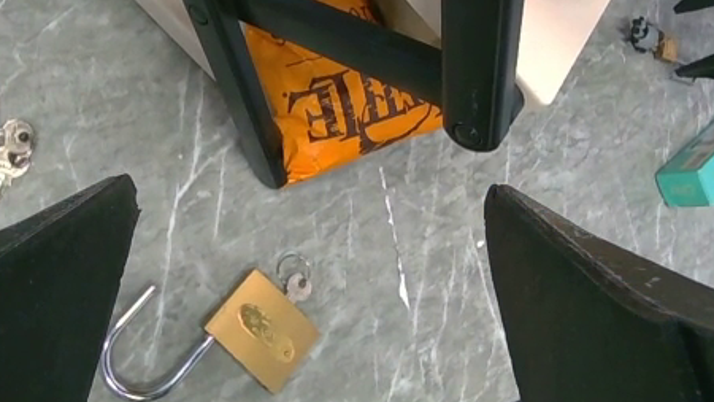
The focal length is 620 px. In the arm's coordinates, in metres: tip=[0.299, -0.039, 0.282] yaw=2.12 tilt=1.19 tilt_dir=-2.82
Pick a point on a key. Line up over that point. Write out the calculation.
Key: pixel (8, 166)
Where the gripper would land: (110, 242)
Gap right in the picture ≈ -0.062 m
Gap up in the picture ≈ 0.041 m
Picture right, in the arm's axes = (cos(yaw), sin(yaw)) = (cos(2.12), sin(2.12)) = (-0.522, 0.853)
Picture up, in the arm's axes = (-sin(yaw), cos(yaw)) = (-0.853, -0.522)
Move = gap right · picture right + gap up · picture up = -0.062 · (-0.522, 0.853) + 0.041 · (-0.853, -0.522) = (-0.003, -0.074) m
Target = tip + move = (0.299, -0.039) + (-0.003, -0.074) = (0.296, -0.113) m
Distance to move = √((-0.003)² + (-0.074)²) = 0.074 m
Already lined up (within 0.02 m)? 0.074 ≥ 0.02, so no
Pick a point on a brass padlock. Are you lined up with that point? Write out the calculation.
Brass padlock: pixel (259, 324)
Where the gripper would land: (110, 242)
Gap right in the picture ≈ 0.095 m
Gap up in the picture ≈ -0.049 m
Picture right, in the arm's axes = (cos(yaw), sin(yaw)) = (cos(2.12), sin(2.12)) = (-0.522, 0.853)
Picture up, in the arm's axes = (-sin(yaw), cos(yaw)) = (-0.853, -0.522)
Move = gap right · picture right + gap up · picture up = 0.095 · (-0.522, 0.853) + (-0.049) · (-0.853, -0.522) = (-0.008, 0.107) m
Target = tip + move = (0.299, -0.039) + (-0.008, 0.107) = (0.291, 0.068) m
Distance to move = √((-0.008)² + 0.107²) = 0.107 m
Lined up (within 0.02 m)? 0.107 ≥ 0.02, so no
